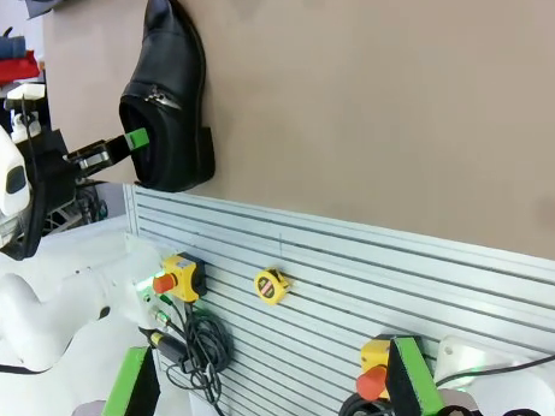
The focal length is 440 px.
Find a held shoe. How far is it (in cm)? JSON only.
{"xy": [170, 94], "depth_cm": 50.1}
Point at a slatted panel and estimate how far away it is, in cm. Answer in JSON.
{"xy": [361, 280], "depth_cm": 62.7}
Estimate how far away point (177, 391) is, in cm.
117.4
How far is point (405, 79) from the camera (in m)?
0.36
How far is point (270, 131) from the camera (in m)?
0.49
